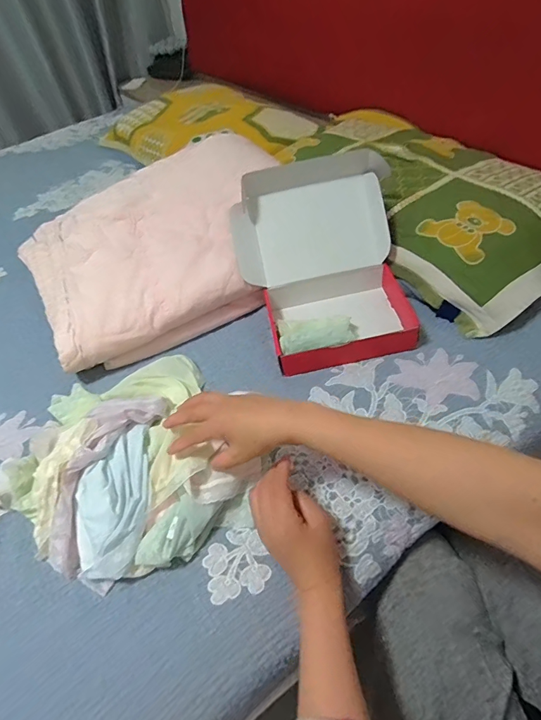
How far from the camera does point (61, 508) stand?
1.460ft

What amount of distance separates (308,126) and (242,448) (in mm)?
890

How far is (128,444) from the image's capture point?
48.7 centimetres

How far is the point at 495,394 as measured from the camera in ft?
1.798

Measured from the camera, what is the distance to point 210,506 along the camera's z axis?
1.494 ft

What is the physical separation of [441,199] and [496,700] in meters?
0.645

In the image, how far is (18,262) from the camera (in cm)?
86.7

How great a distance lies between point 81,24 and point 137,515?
1.763 m

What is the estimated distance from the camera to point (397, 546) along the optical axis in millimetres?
467

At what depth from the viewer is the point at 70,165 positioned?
1.191m

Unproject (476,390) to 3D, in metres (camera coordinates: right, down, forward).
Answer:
(0.273, 0.041, 0.552)

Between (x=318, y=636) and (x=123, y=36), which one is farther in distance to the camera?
(x=123, y=36)

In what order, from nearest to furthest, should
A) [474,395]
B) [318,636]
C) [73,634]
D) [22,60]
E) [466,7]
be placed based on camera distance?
1. [318,636]
2. [73,634]
3. [474,395]
4. [466,7]
5. [22,60]

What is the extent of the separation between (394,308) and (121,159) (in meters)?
0.947

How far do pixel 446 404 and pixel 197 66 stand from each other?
5.428ft

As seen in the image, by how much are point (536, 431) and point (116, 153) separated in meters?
1.257

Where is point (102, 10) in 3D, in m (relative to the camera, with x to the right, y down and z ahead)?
(-0.594, -1.241, 1.478)

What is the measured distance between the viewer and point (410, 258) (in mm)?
653

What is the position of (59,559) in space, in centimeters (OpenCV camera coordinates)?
(-22.3, 21.1, 44.0)

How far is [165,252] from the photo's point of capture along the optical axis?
0.688m

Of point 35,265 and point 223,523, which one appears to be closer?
point 223,523

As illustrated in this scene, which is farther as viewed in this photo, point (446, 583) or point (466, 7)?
point (466, 7)

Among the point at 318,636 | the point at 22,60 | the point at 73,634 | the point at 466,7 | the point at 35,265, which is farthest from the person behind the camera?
the point at 22,60
